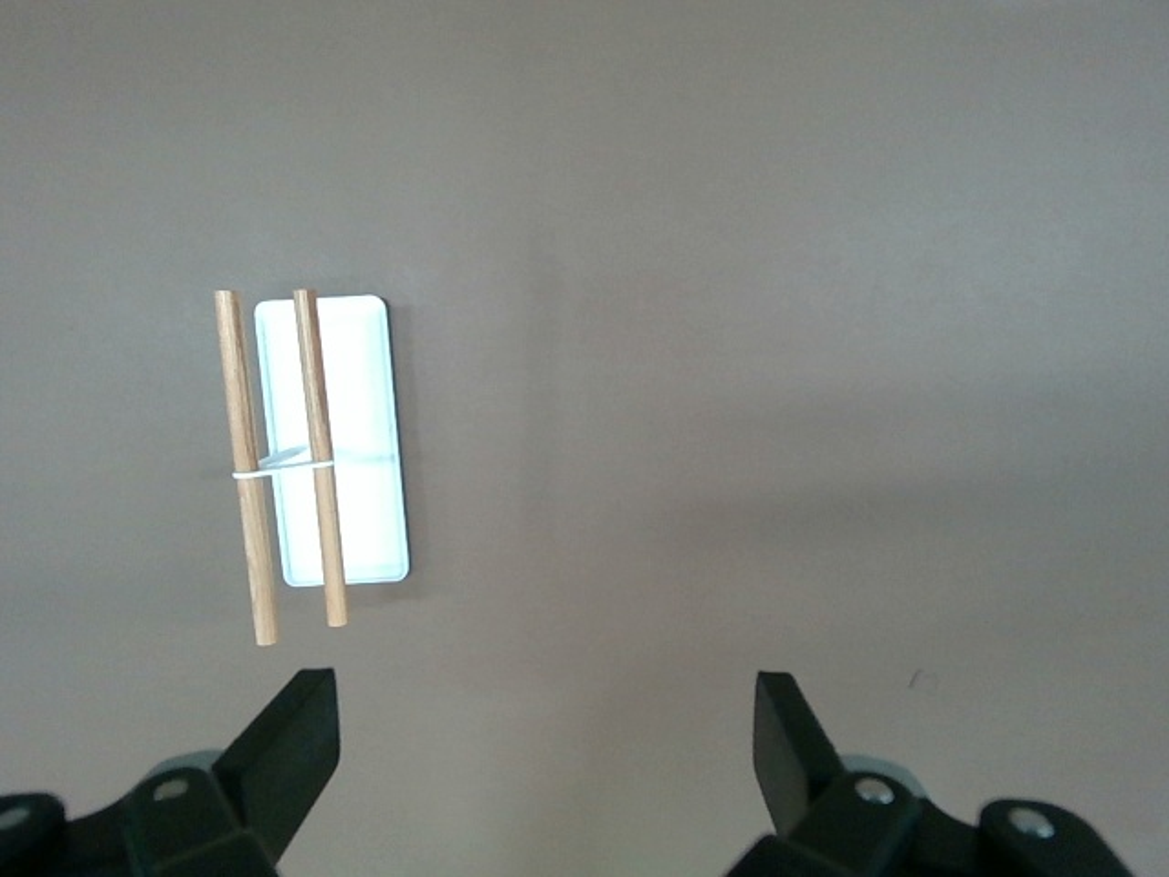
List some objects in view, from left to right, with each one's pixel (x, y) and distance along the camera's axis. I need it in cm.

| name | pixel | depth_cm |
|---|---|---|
| wooden stick | [252, 497] | 46.6 |
| wooden stick | [307, 322] | 47.5 |
| white plastic tray | [353, 329] | 57.6 |

